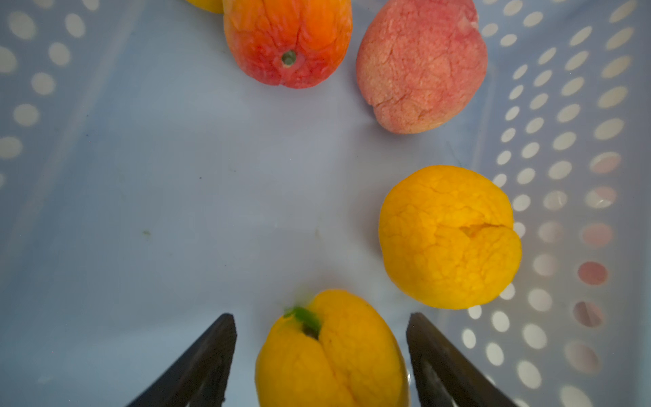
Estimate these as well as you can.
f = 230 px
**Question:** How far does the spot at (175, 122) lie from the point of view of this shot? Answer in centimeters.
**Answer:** 12.6

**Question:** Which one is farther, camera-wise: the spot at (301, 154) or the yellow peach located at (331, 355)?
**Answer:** spot at (301, 154)

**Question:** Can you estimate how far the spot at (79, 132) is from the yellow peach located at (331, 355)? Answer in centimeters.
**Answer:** 15.6

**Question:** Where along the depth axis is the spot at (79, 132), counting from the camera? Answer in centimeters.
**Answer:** 11.6

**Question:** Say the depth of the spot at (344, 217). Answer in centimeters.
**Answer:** 14.0

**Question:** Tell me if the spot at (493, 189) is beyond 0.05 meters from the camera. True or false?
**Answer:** true

